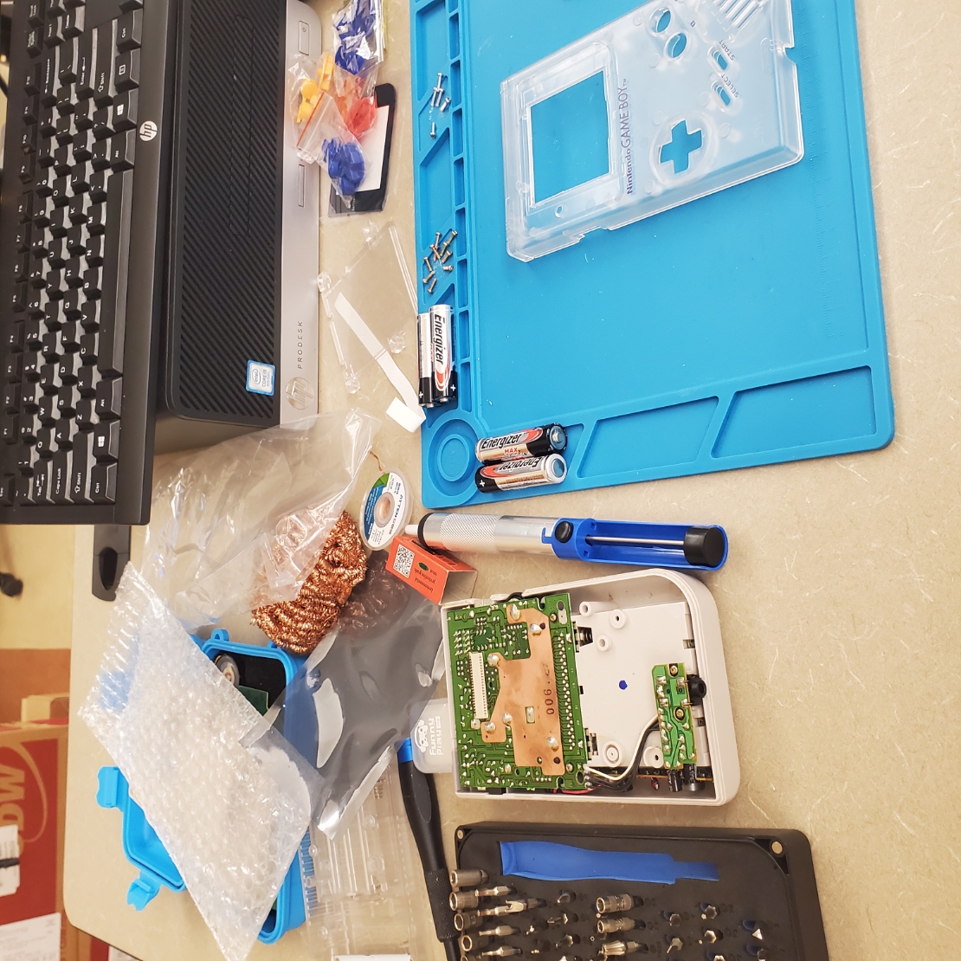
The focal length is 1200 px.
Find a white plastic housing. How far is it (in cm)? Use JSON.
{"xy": [632, 663], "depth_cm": 49.4}
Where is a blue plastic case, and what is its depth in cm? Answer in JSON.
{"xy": [149, 840], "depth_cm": 68.3}
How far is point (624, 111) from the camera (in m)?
0.540
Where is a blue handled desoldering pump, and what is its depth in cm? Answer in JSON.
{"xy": [577, 540], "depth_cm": 52.1}
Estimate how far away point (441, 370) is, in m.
0.595
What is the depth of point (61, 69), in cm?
63.5
